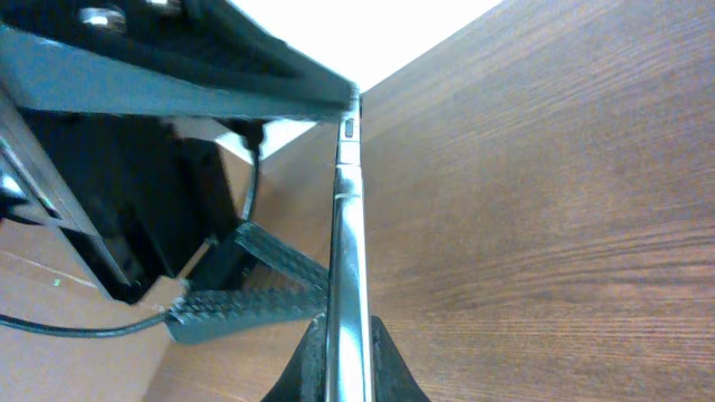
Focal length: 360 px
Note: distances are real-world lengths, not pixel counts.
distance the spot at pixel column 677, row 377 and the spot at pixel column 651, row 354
0.013 m.
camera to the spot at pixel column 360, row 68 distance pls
0.626 m.
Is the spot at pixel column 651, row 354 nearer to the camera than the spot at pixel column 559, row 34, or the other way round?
The spot at pixel column 651, row 354.
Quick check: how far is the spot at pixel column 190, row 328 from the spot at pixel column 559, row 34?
0.425 m.
